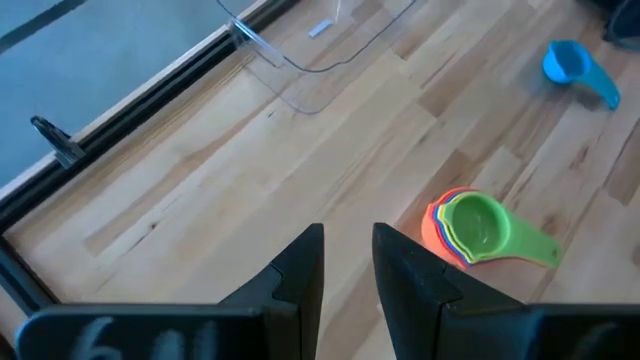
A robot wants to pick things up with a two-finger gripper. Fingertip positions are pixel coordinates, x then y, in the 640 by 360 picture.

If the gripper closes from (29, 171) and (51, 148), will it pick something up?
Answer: No

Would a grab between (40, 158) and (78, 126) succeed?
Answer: Yes

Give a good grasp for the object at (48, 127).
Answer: [[43, 157], [78, 131]]

